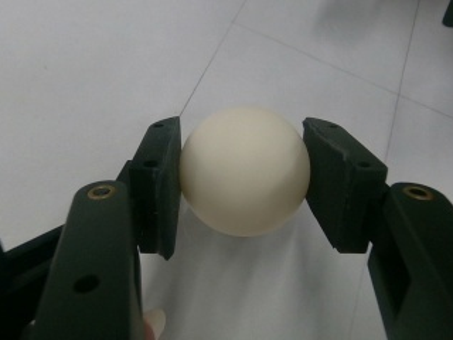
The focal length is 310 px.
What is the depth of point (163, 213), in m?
0.071
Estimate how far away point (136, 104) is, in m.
0.133
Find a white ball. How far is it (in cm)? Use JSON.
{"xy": [244, 155], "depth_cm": 7.3}
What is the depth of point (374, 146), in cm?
14.3
